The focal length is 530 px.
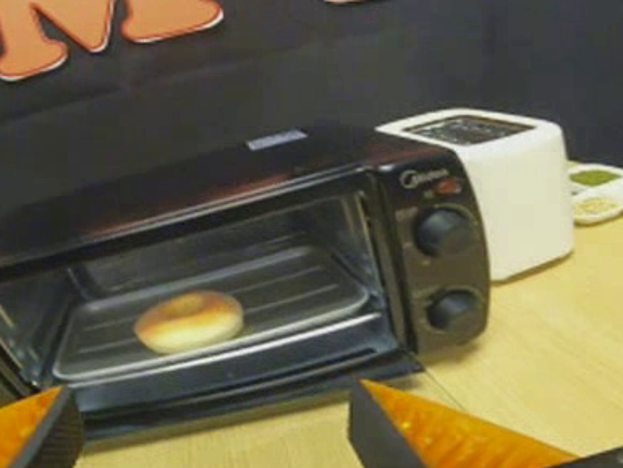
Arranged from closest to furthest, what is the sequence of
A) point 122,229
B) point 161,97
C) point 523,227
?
point 122,229, point 523,227, point 161,97

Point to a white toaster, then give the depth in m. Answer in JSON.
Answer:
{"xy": [497, 183], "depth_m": 0.443}

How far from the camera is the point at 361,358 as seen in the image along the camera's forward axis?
360 mm

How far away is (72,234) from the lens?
1.030 ft

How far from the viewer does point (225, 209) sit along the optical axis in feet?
1.000

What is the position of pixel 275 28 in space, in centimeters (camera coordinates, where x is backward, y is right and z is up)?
(-73.4, -4.3, 35.1)

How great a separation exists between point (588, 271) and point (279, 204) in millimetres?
333

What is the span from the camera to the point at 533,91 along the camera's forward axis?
849 mm

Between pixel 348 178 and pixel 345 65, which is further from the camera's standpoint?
pixel 345 65

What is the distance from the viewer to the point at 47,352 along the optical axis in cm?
37.1

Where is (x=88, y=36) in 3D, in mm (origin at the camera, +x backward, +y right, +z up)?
(-676, -318, 336)

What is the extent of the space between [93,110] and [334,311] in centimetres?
56.6

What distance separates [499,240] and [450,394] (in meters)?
0.179

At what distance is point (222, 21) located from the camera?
0.714m

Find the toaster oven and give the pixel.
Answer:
[214,272]

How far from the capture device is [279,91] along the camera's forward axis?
77.1 centimetres

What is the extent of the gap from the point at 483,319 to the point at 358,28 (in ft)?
1.937

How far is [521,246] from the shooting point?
0.469m

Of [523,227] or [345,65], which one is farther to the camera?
[345,65]
